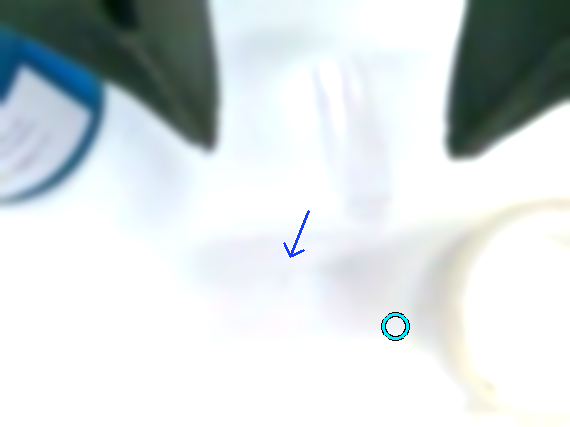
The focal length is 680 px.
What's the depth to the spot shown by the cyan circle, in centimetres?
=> 17.9
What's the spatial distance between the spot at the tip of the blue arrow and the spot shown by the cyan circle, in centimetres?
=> 3.6
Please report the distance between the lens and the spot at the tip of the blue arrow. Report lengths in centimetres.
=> 19.2
